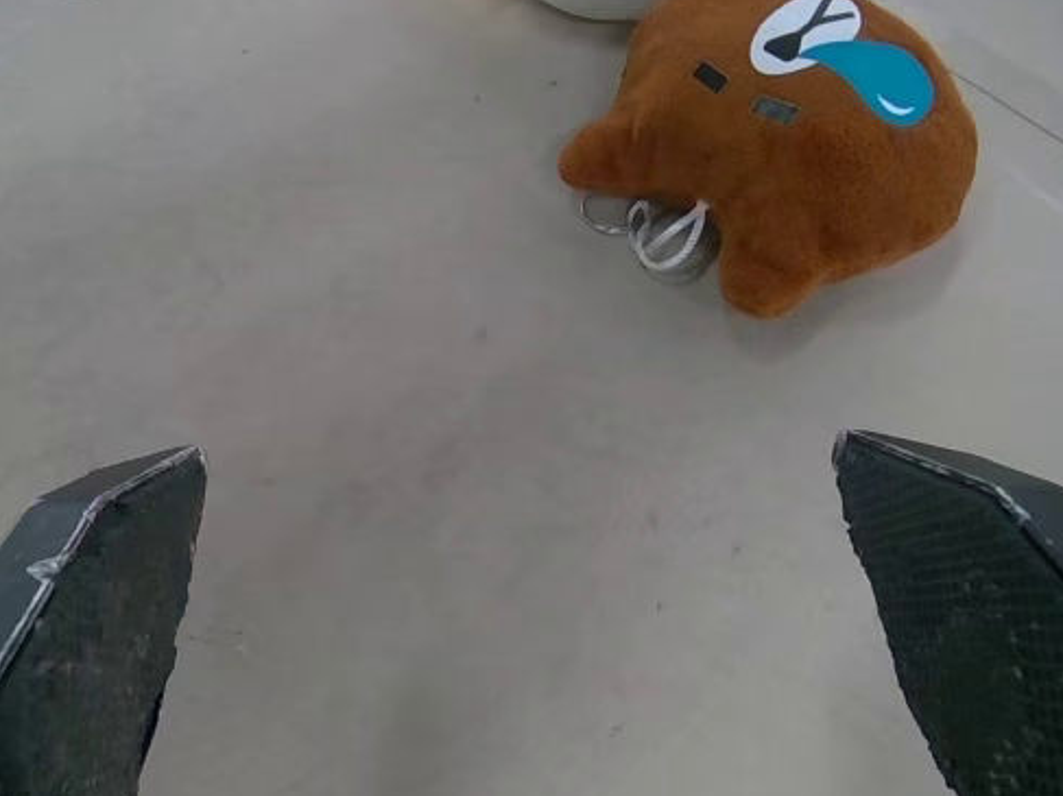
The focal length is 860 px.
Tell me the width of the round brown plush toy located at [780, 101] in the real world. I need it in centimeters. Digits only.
9.2
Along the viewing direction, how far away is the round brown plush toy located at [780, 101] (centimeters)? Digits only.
20.5
